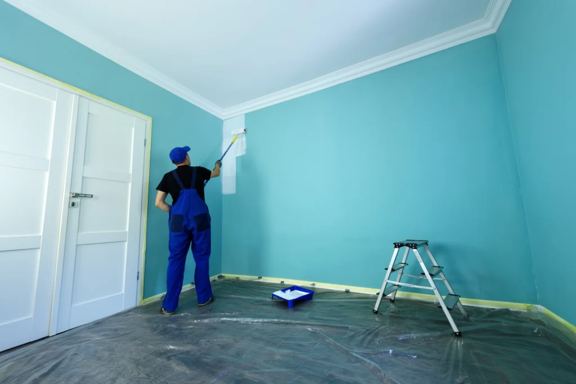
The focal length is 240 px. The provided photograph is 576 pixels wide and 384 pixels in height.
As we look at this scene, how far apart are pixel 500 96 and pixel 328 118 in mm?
1623

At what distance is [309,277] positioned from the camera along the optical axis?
2.90 metres

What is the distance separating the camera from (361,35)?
236 centimetres

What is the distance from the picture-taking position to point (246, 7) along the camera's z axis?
202 centimetres

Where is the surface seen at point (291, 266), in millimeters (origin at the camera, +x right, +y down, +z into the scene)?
(39, 930, 3029)

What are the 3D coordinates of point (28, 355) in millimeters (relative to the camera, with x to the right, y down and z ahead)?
(-1631, 1028, 1519)

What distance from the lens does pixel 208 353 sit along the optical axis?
1479 millimetres

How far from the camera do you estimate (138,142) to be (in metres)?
2.52

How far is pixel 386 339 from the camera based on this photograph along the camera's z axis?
1.59m

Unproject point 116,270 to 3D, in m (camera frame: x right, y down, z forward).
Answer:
(-1.61, 0.74, 2.28)

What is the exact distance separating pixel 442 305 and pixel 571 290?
0.78 meters

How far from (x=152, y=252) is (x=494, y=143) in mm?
3488

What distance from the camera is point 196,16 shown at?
2086mm

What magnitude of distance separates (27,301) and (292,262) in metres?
2.32

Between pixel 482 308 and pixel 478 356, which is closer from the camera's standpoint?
pixel 478 356

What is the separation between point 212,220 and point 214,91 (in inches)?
68.9

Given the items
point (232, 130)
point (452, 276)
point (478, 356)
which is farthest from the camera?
point (232, 130)

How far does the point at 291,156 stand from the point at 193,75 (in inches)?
59.6

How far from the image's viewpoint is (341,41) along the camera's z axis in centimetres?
244

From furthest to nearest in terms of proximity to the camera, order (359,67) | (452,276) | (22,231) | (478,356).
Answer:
(359,67) > (452,276) > (22,231) > (478,356)

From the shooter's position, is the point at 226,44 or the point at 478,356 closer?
the point at 478,356

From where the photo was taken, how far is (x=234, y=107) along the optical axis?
365cm

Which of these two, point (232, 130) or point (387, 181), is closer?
point (387, 181)
